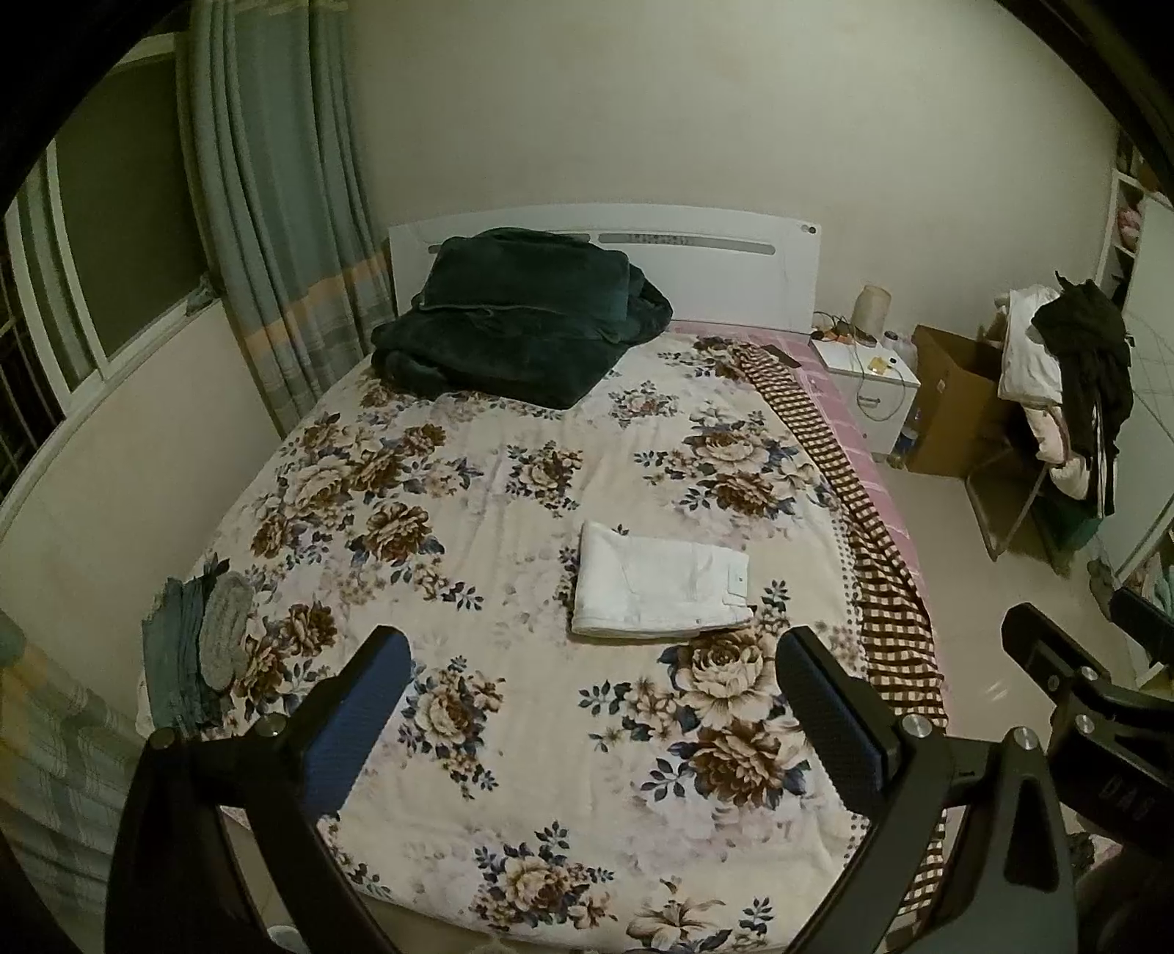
Measured end to end, the white pants are approximately 30.6 centimetres.
Between the floral bedspread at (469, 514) and the dark green blanket, the greater distance from the camera belongs to the dark green blanket.
The camera sees the headboard at a depth of 149.7 centimetres.
